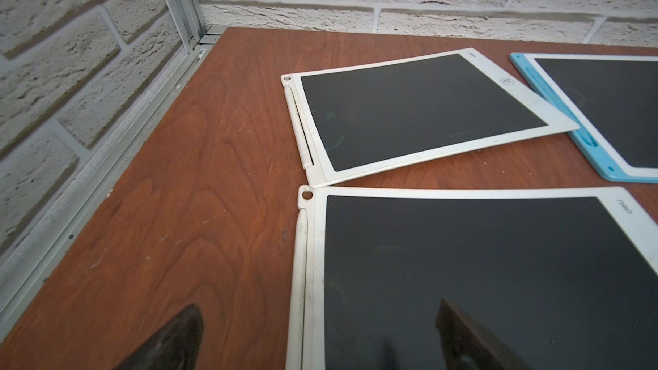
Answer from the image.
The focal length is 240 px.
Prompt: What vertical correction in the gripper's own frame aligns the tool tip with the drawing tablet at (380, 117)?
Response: up 26 mm

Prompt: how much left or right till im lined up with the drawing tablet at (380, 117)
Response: right 56 mm

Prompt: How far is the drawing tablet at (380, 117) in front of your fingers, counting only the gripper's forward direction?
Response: 174 mm

